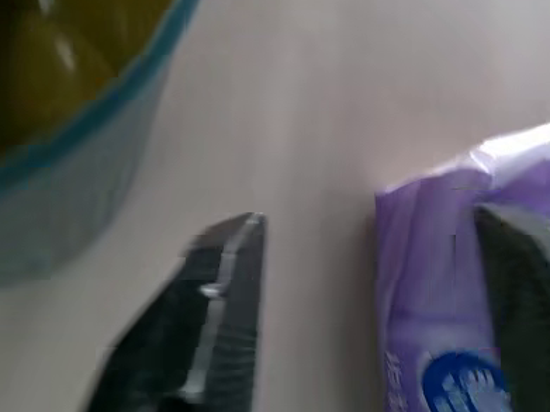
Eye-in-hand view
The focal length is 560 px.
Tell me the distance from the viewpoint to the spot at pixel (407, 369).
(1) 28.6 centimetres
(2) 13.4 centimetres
2
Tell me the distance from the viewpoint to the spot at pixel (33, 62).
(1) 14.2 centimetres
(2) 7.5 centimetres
1
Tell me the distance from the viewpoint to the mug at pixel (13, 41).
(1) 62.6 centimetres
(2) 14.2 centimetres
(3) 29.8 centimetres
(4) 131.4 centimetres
2
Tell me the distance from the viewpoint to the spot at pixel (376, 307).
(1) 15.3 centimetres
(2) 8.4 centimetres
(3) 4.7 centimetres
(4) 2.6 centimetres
1
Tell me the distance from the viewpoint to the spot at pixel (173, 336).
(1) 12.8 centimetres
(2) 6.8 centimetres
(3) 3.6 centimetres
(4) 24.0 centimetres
2
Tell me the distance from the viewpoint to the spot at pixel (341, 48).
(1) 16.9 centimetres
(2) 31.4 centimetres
1
